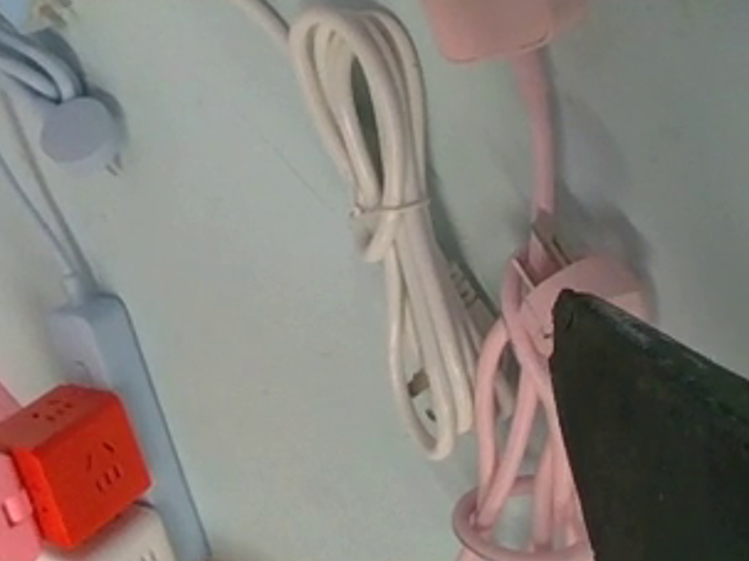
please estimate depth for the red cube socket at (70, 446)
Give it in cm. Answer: 54.7 cm
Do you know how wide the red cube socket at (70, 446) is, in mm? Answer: 62 mm
